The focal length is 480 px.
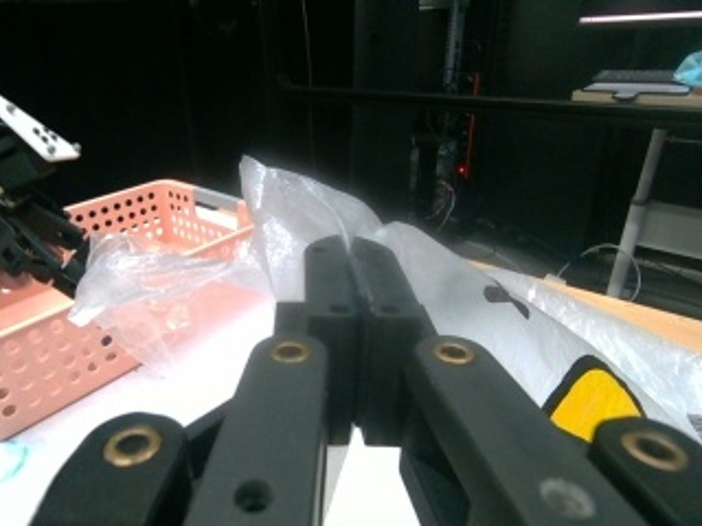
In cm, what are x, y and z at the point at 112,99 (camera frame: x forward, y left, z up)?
(121.8, 63.7, 43.8)

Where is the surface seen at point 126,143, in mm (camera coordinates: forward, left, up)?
(1283, 631, 336)

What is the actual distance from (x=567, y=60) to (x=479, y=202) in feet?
1.950

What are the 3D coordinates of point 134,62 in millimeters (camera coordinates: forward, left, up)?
(1249, 591, 550)

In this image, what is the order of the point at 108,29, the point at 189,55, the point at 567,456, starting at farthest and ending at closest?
the point at 189,55, the point at 108,29, the point at 567,456

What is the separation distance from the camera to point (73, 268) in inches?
12.90

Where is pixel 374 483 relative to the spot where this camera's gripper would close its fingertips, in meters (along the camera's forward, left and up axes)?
(0.163, -0.015, -0.120)

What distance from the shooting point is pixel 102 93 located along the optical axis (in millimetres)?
1189

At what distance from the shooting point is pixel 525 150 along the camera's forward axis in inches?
71.41

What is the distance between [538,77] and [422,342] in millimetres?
1998

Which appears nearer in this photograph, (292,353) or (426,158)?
(292,353)

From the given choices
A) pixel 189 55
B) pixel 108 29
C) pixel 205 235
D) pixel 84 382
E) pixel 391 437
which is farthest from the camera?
pixel 189 55

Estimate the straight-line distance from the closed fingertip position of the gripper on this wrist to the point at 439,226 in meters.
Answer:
1.943

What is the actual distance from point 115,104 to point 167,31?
274 millimetres

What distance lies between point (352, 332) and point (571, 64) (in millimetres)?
1952

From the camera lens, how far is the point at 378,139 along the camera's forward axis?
1.522 m

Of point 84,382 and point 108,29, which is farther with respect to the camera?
point 108,29

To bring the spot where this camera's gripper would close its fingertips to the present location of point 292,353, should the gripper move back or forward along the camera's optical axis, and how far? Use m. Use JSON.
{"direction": "back", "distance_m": 0.041}

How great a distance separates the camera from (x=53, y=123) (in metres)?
1.098

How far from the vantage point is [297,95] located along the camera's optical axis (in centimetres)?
138.7

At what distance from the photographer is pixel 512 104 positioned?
1061mm

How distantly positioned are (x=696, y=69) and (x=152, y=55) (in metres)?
1.333

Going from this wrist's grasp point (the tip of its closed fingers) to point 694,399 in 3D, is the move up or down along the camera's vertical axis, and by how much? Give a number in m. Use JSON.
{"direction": "down", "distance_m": 0.079}

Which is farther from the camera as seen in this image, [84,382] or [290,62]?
[290,62]

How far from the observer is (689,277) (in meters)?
1.735

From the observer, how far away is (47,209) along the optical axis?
0.358 meters

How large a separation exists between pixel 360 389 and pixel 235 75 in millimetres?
1541
